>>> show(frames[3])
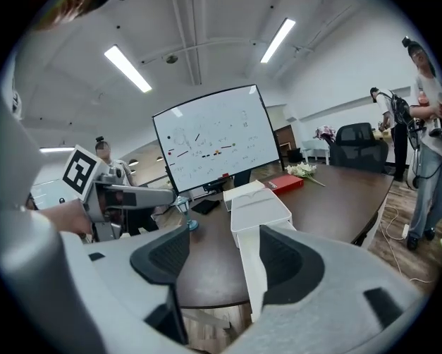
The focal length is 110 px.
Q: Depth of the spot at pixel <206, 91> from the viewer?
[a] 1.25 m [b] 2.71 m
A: [b] 2.71 m
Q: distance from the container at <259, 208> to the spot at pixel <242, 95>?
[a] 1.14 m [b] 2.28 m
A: [a] 1.14 m
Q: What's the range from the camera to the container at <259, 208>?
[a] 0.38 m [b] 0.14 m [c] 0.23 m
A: [a] 0.38 m
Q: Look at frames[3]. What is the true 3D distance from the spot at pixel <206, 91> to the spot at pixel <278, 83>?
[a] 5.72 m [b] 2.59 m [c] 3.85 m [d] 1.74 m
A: [b] 2.59 m
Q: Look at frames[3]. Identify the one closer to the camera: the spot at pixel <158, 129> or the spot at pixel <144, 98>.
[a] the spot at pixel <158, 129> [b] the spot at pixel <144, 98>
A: [a] the spot at pixel <158, 129>
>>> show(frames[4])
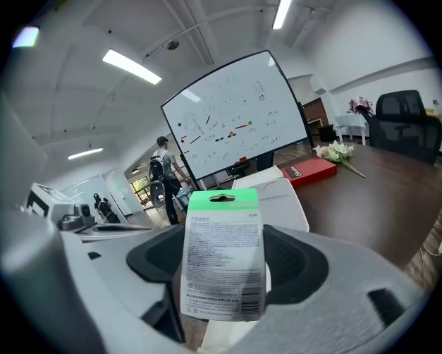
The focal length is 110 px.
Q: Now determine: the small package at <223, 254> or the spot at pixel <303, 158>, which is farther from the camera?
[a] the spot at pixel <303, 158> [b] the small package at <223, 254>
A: [a] the spot at pixel <303, 158>
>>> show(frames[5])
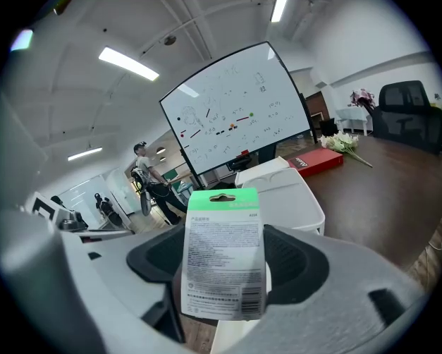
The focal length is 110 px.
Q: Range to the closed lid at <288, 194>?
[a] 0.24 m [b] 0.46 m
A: [a] 0.24 m
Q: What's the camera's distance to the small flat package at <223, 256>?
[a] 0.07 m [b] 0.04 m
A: [a] 0.07 m
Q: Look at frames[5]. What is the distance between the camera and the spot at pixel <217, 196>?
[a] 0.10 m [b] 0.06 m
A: [a] 0.10 m
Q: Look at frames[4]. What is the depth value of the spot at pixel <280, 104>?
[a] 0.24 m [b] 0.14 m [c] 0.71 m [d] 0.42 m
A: [c] 0.71 m
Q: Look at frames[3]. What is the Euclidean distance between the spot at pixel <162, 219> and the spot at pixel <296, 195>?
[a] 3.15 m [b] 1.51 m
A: [a] 3.15 m
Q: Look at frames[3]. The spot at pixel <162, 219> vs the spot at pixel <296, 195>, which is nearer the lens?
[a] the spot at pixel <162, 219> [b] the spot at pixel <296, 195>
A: [b] the spot at pixel <296, 195>
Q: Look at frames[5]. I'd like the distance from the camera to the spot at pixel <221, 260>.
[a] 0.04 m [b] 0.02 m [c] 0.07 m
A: [c] 0.07 m
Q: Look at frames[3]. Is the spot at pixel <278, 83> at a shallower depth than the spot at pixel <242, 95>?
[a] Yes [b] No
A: [b] No
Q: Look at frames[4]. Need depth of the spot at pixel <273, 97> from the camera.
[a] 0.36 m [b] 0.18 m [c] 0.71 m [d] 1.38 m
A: [c] 0.71 m
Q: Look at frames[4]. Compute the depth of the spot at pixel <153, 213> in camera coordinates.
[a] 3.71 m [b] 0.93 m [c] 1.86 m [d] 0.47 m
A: [a] 3.71 m
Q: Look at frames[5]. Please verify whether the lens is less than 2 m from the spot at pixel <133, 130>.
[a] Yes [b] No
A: [b] No
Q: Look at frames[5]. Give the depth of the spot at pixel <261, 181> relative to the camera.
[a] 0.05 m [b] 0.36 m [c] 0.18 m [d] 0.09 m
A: [b] 0.36 m
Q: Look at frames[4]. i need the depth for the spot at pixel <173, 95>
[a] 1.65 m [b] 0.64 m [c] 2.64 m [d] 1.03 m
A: [c] 2.64 m
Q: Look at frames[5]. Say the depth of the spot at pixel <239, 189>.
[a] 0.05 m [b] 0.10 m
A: [b] 0.10 m
